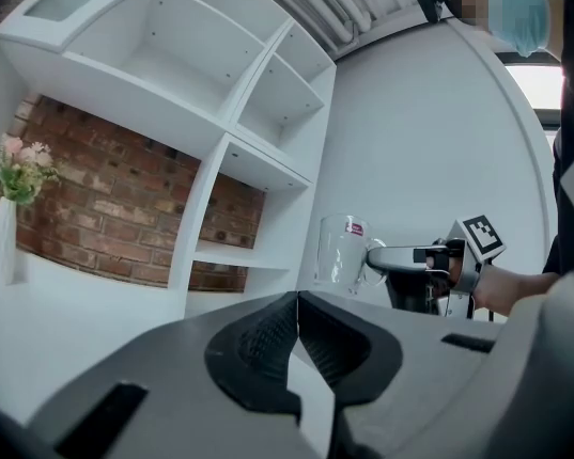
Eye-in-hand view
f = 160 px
Depth estimate for pixel 211,171, please. In millimetres, please.
Maybe 285 millimetres.
Camera-wise, pixel 372,105 or pixel 235,249, which is closer?
It's pixel 235,249.
Need the closer of pixel 345,85 and pixel 165,286 to the camera.
The closer one is pixel 165,286.
camera to pixel 293,187 distance pls
In millimetres, please.
The depth is 503 millimetres.
What depth would a depth sensor at the camera report for pixel 291,266, in millimetres?
It's about 453 millimetres away.
Can you measure pixel 211,171 to pixel 235,249, in millimetres?
About 322 millimetres.
